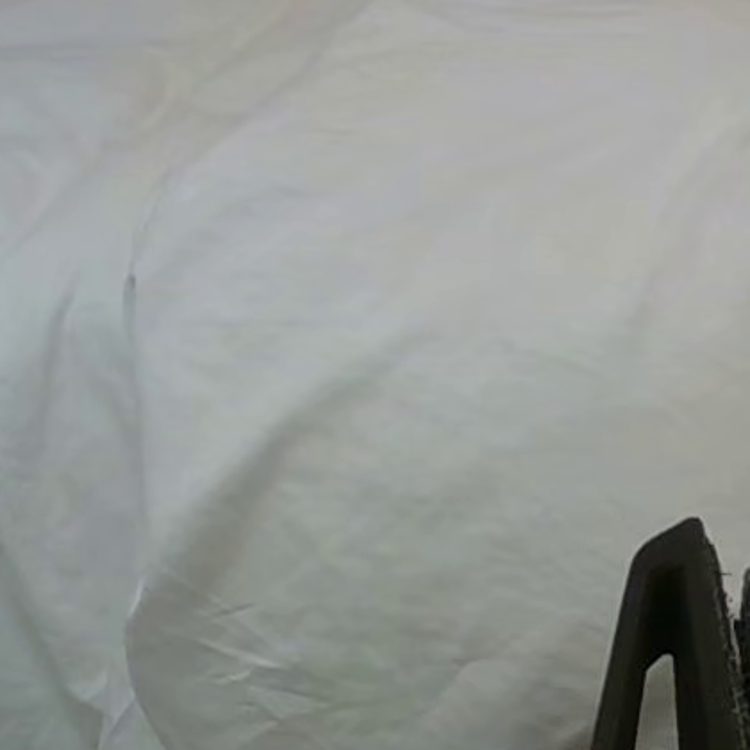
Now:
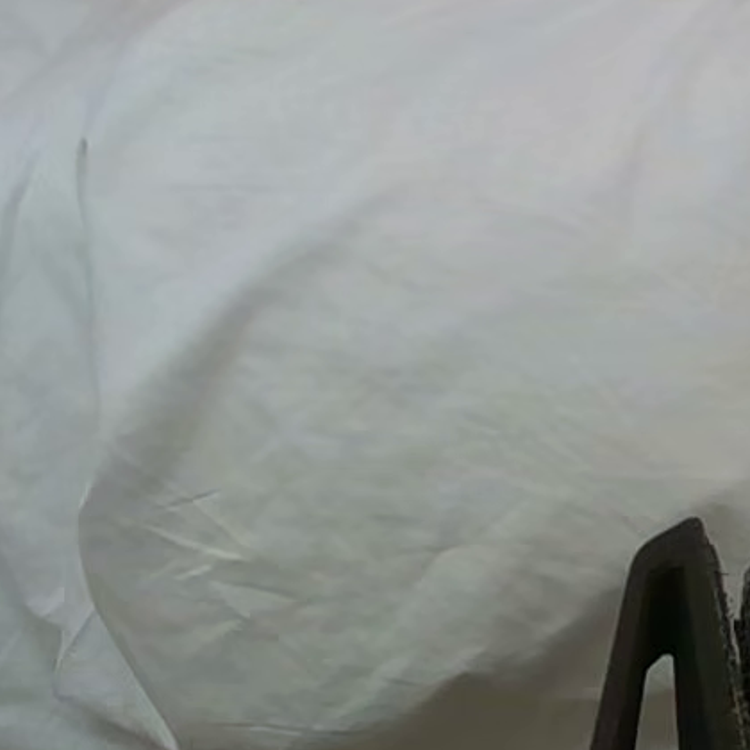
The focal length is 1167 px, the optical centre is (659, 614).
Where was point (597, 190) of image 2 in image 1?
[611, 332]
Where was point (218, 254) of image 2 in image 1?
[259, 388]
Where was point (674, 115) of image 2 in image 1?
[682, 260]
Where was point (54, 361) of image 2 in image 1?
[97, 465]
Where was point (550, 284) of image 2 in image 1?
[568, 421]
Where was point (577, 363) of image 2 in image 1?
[593, 494]
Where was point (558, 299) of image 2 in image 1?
[574, 434]
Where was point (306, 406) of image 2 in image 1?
[340, 529]
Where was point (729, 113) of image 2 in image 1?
[733, 258]
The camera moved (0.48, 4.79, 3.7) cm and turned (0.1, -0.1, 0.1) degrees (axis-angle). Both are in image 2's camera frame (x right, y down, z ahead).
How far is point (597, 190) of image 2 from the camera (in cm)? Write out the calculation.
Match in image 1: (611, 332)
Lens distortion: small
Without the rotation = (611, 332) rotated by (-0.1, 0.1, -0.1) degrees = (613, 334)
Parallax in y = 334 - 190 = 144 px
Pixels from centre = 334 - 614 = -280 px
Depth = (focal length × move down - pixels from centre × move ahead) / parallax = (1167 × 4.79 - (-280) × 3.7) / 144 = (5589.93 - (-1036)) / 144 = 6625.93 / 144 = 46.0 cm
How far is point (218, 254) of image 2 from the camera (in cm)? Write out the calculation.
Match in image 1: (259, 388)
Lens distortion: small
Without the rotation = (259, 388) rotated by (-0.1, 0.1, -0.1) degrees = (261, 391)
Parallax in y = 391 - 254 = 137 px
Pixels from centre = 391 - 614 = -223 px
Depth = (focal length × move down - pixels from centre × move ahead) / parallax = (1167 × 4.79 - (-223) × 3.7) / 137 = (5589.93 - (-825.1)) / 137 = 6415.03 / 137 = 46.8 cm
